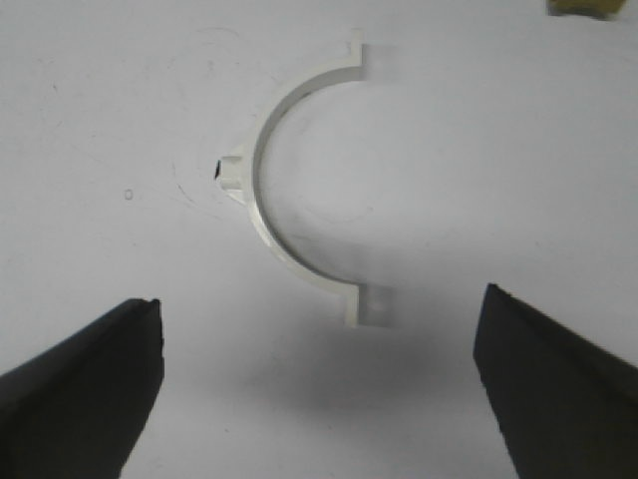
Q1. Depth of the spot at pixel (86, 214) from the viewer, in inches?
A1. Depth: 10.5 inches.

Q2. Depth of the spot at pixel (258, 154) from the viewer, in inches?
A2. Depth: 10.3 inches.

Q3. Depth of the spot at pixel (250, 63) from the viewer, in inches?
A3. Depth: 10.7 inches.

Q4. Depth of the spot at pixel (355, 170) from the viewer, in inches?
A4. Depth: 10.4 inches.

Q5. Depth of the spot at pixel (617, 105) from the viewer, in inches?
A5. Depth: 10.3 inches.

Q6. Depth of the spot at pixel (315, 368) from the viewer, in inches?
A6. Depth: 10.0 inches.

